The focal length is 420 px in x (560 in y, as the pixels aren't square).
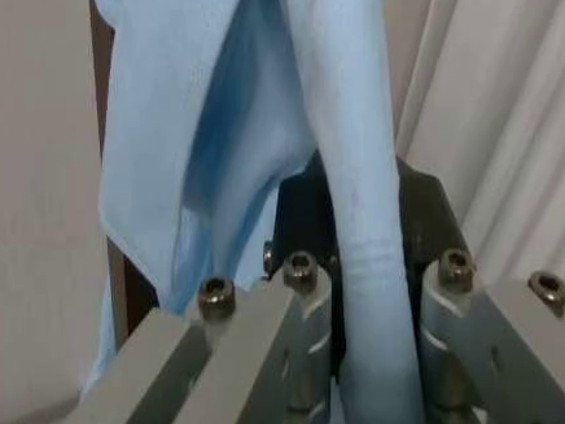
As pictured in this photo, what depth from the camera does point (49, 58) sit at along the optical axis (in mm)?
372

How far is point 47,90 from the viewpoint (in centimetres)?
38.3

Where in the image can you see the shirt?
[347,122]

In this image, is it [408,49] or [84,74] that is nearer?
[84,74]

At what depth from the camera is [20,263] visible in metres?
0.45

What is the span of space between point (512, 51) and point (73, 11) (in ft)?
1.45

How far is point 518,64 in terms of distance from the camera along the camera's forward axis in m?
0.44

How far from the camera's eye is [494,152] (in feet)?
1.56

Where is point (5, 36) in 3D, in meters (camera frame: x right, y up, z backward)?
(-0.225, 0.107, -0.349)

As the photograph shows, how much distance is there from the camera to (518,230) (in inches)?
18.37

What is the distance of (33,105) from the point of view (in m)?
0.38

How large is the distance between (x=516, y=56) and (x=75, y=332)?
56.9cm

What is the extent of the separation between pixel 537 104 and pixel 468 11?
0.12 m

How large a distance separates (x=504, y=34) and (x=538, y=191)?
0.14 metres

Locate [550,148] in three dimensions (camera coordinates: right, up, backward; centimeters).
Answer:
(28.3, 5.0, -42.2)

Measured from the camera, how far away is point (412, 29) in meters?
0.55
